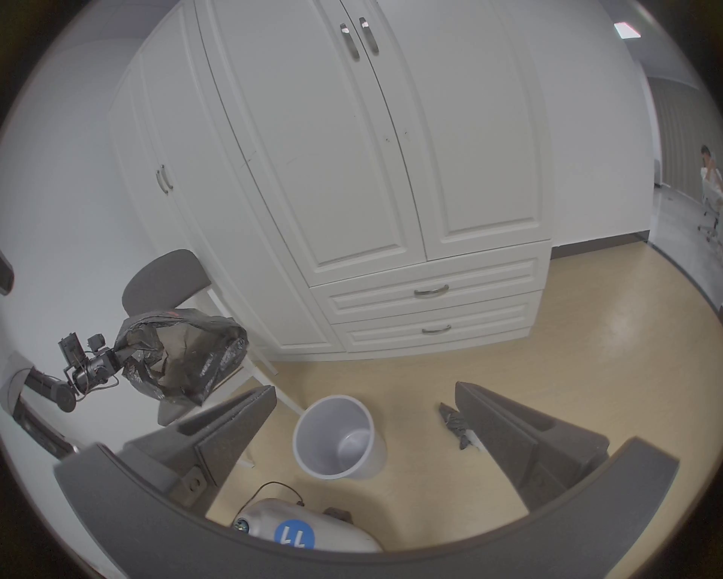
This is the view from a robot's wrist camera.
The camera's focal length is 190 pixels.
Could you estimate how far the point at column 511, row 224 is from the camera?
about 43.5 cm
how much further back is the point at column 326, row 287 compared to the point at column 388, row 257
about 10.1 cm
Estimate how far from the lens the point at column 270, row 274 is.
about 66.4 cm
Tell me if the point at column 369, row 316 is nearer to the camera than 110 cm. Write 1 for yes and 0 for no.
1
